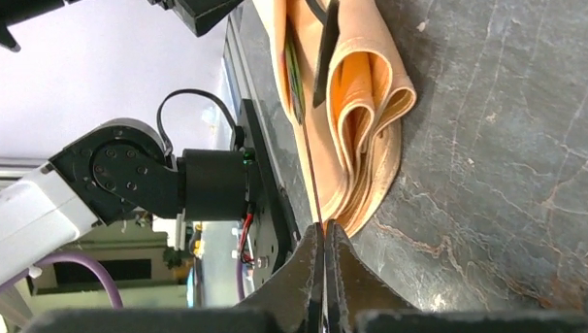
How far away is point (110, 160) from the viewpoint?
1.019ft

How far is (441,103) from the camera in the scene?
0.141 metres

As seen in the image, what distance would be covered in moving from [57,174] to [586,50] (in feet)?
1.060

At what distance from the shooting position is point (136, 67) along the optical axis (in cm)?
62.1

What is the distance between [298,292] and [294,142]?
0.217m

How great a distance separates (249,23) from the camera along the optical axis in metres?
0.462

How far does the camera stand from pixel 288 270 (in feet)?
0.329

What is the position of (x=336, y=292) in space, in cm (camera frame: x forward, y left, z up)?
(8.5, -0.9, -2.6)

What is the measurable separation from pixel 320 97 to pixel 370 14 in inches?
1.81

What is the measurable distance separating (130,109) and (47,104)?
0.107 meters

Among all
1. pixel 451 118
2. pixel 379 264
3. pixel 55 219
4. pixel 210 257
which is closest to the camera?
pixel 451 118

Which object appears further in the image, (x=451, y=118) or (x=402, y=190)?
(x=402, y=190)

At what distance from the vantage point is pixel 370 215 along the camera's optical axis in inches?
7.10

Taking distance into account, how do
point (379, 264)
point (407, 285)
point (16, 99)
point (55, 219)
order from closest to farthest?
point (407, 285), point (379, 264), point (55, 219), point (16, 99)

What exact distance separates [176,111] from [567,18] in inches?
24.93

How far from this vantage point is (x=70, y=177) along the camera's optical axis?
31.3 cm

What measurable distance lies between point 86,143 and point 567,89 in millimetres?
302

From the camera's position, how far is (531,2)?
0.349 feet

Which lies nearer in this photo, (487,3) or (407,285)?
(487,3)

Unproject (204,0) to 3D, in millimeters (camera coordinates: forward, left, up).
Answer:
(364, 74, 138)

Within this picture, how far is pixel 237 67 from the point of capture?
1.729 ft

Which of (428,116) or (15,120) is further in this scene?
(15,120)

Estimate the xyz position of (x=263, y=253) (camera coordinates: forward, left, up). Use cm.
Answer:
(33.5, 2.4, -7.0)
